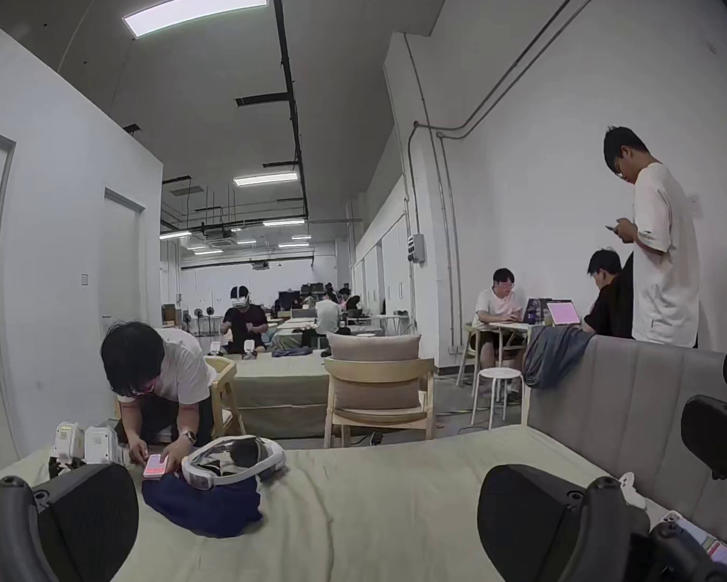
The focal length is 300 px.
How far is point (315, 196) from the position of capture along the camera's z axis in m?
8.498

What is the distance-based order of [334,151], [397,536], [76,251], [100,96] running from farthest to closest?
[334,151]
[100,96]
[76,251]
[397,536]

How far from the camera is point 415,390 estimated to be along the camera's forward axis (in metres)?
1.353

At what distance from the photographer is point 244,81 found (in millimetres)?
4568

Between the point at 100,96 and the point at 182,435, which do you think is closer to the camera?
the point at 182,435

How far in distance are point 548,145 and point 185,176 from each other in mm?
8915

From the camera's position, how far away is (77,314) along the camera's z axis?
5.502 ft

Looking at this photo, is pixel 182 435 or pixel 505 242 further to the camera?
pixel 505 242

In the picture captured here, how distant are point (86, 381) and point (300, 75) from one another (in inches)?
228.37

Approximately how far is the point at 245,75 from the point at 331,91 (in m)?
1.723

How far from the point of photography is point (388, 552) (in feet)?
1.456

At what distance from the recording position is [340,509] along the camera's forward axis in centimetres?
59.2

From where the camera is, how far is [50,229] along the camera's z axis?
1.376 m

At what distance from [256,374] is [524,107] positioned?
138.09 inches

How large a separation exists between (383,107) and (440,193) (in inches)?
142.40

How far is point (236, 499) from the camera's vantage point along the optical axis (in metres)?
0.512

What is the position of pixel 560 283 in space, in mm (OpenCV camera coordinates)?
(1770, -110, 2388)

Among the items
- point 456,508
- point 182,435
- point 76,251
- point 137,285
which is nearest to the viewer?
point 456,508

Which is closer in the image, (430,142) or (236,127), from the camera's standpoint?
(430,142)

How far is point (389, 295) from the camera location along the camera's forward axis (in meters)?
6.013

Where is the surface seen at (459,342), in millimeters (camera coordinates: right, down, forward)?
(1228, 626, 3706)

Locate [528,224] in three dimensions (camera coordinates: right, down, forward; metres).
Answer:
(1.691, -0.694, 2.794)

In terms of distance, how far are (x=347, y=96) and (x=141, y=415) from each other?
655.9cm
